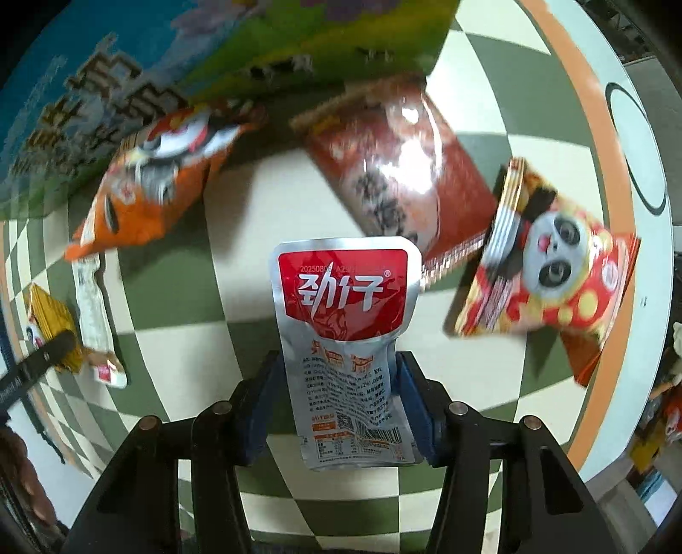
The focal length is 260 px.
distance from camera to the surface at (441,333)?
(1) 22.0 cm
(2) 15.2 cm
(2)
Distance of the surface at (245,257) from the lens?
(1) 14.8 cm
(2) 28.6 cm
(1)
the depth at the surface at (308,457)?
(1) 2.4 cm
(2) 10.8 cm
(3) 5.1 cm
(2)
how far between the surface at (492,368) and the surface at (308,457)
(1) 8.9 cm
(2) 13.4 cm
(2)
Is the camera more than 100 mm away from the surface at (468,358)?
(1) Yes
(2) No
(1)
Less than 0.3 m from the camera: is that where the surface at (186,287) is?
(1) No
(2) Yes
(2)
